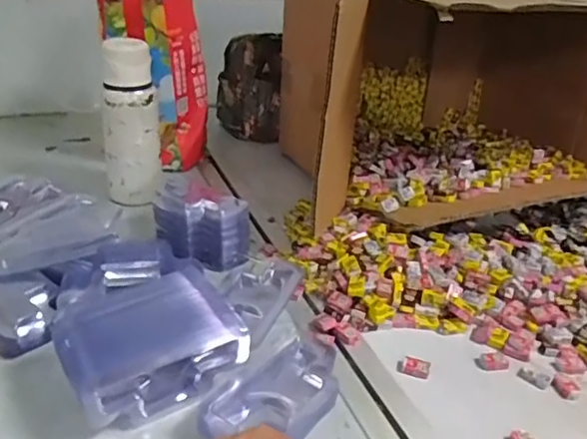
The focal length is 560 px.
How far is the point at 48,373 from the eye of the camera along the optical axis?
1.660 ft

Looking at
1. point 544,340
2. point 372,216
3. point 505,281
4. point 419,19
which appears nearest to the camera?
point 544,340

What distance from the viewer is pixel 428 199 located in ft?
2.593

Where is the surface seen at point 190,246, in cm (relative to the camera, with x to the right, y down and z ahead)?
(-12.5, 3.3, 67.8)

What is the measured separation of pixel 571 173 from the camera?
0.972m

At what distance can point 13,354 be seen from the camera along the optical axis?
1.743 ft

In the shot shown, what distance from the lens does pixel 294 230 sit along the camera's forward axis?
2.432 ft

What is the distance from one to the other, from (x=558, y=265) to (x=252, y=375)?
1.364 feet

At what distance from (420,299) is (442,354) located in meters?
0.074

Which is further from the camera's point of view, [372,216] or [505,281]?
[372,216]

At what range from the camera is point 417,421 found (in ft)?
1.626

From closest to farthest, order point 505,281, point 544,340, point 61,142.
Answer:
point 544,340 → point 505,281 → point 61,142

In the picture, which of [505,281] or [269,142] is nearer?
[505,281]

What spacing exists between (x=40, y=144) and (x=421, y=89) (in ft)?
2.444

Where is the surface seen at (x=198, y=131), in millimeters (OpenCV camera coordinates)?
(-162, -150, 952)

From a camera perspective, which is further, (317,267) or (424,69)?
(424,69)

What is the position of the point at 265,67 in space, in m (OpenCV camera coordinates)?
(-0.052, -0.280, 1.033)

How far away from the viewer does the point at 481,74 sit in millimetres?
1080

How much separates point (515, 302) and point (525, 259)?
95mm

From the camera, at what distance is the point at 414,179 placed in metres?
0.806

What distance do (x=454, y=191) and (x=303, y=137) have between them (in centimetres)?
34.4

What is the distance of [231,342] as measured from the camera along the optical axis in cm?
48.9

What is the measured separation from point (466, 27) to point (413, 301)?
1.613 ft
